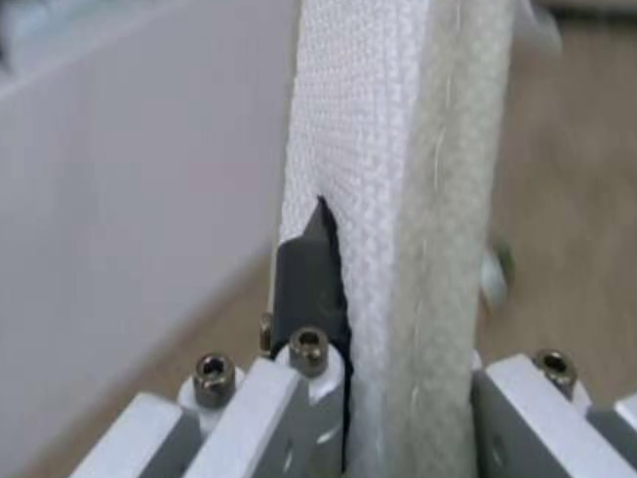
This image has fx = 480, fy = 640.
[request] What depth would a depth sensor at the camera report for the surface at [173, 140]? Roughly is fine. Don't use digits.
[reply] twenty-eight inches
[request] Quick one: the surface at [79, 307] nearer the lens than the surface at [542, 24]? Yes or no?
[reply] yes
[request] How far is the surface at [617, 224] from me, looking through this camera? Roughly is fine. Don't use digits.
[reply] thirty-two inches
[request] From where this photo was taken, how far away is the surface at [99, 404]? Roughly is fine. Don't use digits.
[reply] thirty inches
